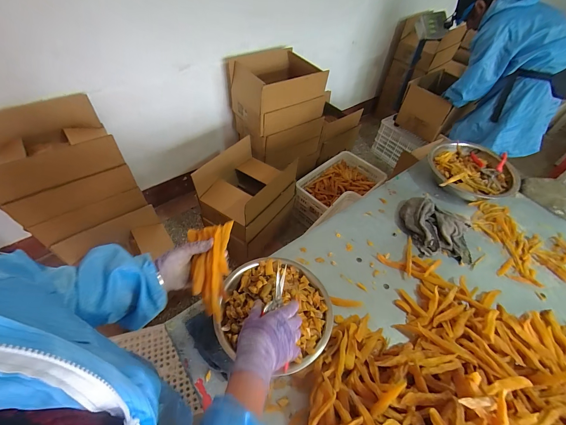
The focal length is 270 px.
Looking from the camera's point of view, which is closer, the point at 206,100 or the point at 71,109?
the point at 71,109

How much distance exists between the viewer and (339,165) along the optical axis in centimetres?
194.4

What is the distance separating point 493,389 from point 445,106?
1.763 m

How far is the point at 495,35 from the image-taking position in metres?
1.466

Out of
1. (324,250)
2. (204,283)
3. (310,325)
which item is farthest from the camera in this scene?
(324,250)

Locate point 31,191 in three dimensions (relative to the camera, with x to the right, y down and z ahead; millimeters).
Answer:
(-850, -72, 914)

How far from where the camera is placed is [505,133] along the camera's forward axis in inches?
60.36

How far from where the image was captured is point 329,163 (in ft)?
6.374

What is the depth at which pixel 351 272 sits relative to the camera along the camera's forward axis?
775mm

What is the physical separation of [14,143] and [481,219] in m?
1.749

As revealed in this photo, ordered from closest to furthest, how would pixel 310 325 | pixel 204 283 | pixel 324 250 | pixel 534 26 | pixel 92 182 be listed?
1. pixel 204 283
2. pixel 310 325
3. pixel 324 250
4. pixel 92 182
5. pixel 534 26

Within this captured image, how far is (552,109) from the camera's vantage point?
5.201ft

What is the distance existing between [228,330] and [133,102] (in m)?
1.477

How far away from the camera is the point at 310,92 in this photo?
153.2cm

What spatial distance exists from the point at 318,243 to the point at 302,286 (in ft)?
0.616

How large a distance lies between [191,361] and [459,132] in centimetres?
199.7

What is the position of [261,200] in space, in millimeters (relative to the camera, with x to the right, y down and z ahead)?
(-103, -58, 1303)

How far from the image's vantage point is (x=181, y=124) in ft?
5.618

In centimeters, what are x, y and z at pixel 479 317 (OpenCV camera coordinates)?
(47.2, 25.3, 65.4)

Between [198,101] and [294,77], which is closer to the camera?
[294,77]

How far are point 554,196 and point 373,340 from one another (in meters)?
1.539

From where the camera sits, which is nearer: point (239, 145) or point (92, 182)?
point (92, 182)

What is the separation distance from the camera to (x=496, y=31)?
4.835 feet
